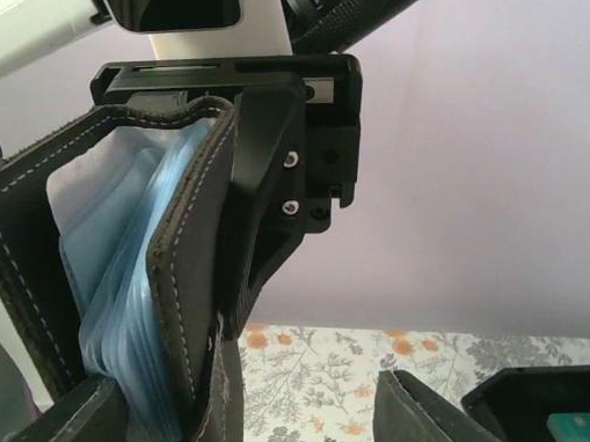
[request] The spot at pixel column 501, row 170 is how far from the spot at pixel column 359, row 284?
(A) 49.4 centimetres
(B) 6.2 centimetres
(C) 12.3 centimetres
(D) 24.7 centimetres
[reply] D
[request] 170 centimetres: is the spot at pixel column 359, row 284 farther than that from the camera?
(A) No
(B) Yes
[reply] A
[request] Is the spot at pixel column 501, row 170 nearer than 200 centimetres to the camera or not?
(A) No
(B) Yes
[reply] B
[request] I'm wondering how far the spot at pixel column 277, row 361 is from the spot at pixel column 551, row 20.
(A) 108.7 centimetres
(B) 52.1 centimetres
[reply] B
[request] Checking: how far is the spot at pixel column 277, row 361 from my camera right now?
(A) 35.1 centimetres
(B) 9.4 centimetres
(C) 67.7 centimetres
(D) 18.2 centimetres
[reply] C
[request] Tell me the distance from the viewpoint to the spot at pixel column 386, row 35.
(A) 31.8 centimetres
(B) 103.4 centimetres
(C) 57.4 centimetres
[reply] C
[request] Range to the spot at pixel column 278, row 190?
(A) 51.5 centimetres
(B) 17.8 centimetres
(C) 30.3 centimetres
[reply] B
